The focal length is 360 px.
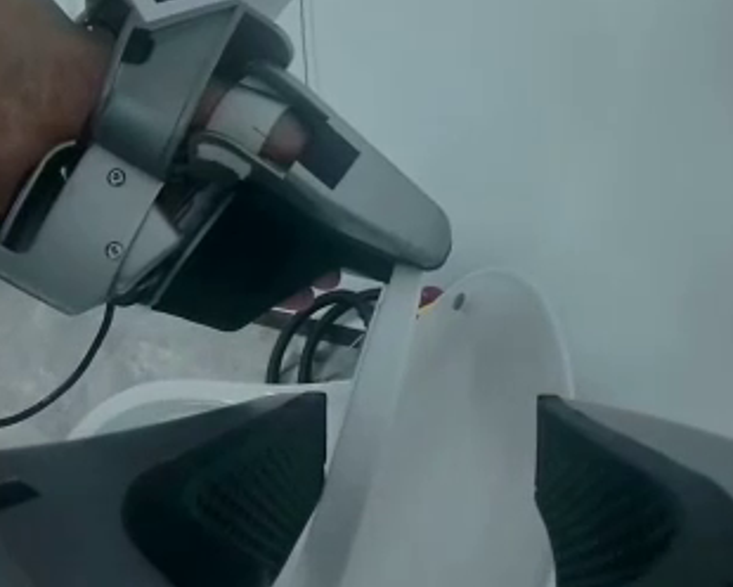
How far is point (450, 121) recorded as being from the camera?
0.687 metres

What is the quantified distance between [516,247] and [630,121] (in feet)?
1.360

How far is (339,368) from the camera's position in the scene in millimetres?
1112

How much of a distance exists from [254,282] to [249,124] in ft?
0.257

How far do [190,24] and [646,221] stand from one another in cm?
65.3

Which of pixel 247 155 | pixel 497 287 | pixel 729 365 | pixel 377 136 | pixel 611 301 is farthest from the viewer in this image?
pixel 377 136

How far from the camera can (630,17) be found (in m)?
0.455

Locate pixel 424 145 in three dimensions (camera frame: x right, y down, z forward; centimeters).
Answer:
(12.3, -32.5, 73.5)

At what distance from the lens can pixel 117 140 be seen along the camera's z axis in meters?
0.092

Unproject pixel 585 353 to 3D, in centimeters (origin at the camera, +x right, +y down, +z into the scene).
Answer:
(43.0, 13.6, 64.1)

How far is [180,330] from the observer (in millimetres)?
1153

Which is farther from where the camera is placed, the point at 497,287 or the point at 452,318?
the point at 452,318

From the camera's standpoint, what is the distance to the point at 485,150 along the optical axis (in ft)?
2.335

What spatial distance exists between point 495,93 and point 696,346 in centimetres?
59.2

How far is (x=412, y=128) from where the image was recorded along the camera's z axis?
0.714 m

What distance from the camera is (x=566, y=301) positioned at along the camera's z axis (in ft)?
2.487

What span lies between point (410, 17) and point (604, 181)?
534 millimetres

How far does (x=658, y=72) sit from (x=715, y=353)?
1.642 feet

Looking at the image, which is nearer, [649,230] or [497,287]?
[497,287]

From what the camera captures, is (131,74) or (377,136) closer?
(131,74)

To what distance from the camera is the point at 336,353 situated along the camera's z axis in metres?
1.151

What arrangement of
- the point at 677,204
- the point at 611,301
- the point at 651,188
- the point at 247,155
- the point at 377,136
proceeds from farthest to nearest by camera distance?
1. the point at 377,136
2. the point at 611,301
3. the point at 651,188
4. the point at 677,204
5. the point at 247,155

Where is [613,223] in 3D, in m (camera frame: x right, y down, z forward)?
(0.476, -0.122, 0.581)
